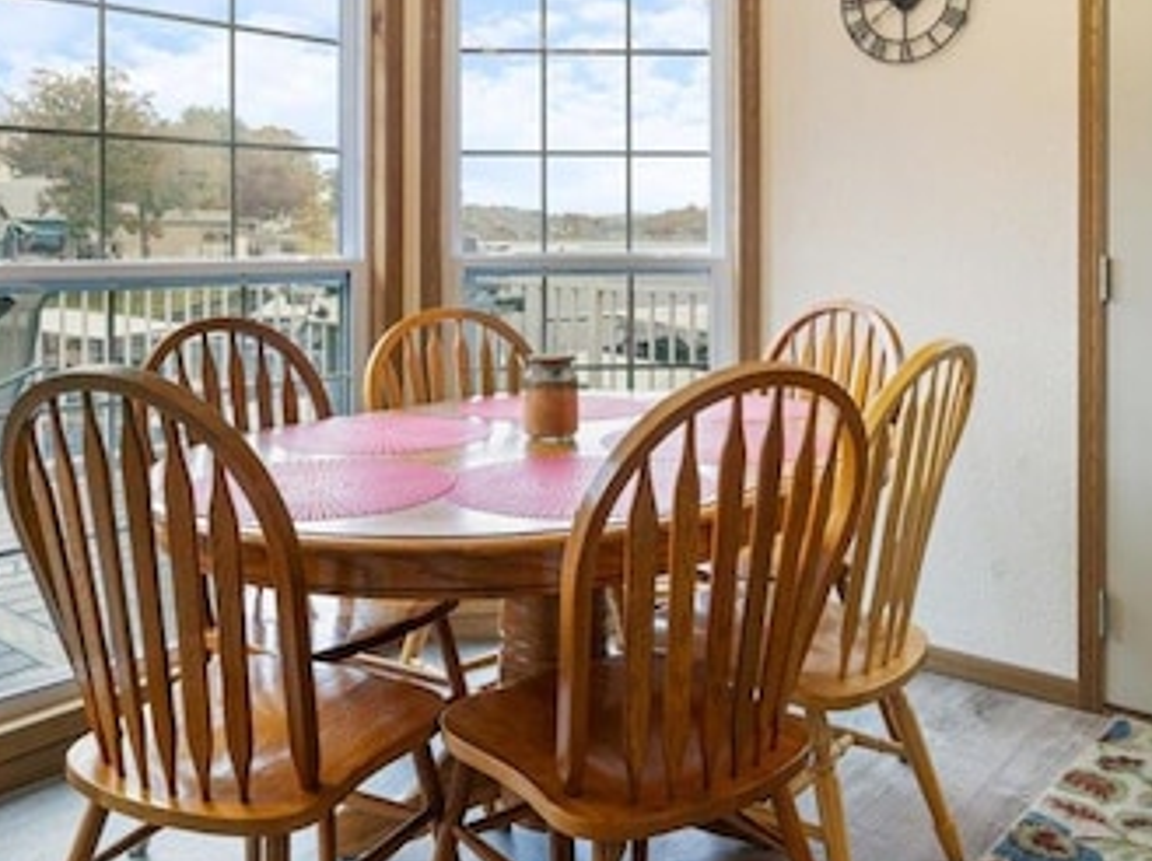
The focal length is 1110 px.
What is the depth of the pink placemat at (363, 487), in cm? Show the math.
Edges: (276, 485), (456, 480)
Actual size ≈ 27.0 cm
Apparent size = √((456 - 276)² + (485 - 480)²) = 180 px
Depth = focal length · actual size / apparent size = 1110 · 27.0 / 180 = 166.5 cm
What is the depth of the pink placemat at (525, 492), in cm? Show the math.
Edges: (452, 489), (589, 489)
Actual size ≈ 20.3 cm
Apparent size = 589 - 452 = 137 px
Depth = focal length · actual size / apparent size = 1110 · 20.3 / 137 = 164.5 cm
